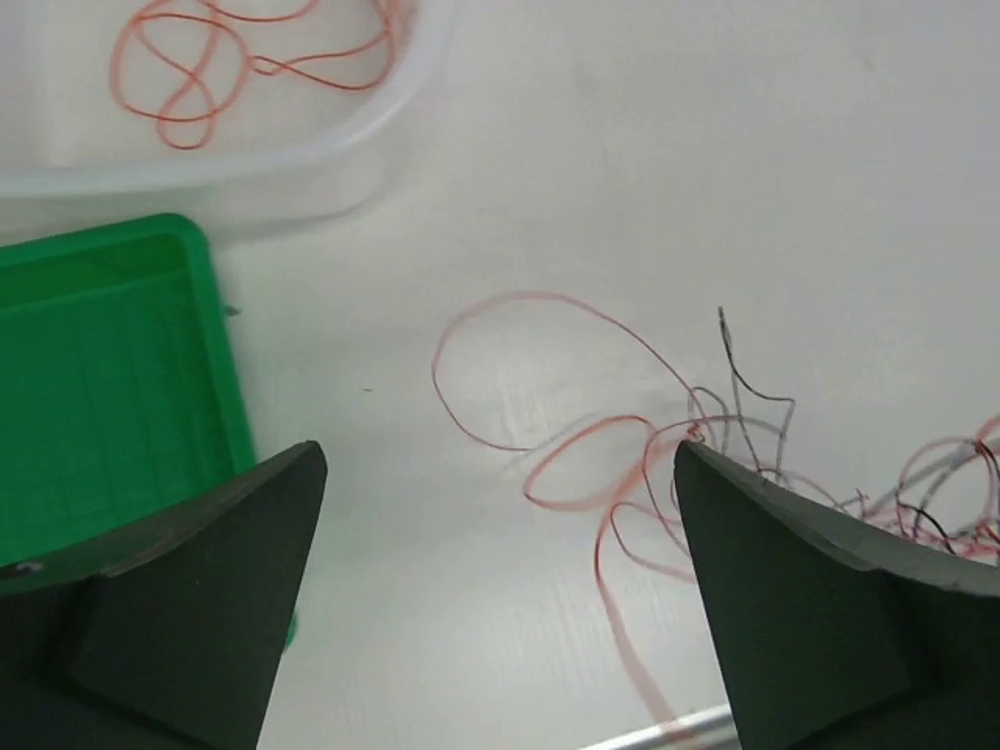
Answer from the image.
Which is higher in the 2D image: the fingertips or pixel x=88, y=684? the fingertips
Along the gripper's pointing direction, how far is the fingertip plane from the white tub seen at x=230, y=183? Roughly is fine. around 6 inches
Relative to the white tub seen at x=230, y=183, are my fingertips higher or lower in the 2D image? lower
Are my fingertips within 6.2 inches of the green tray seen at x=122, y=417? no
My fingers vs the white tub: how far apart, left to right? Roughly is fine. left by 4 inches
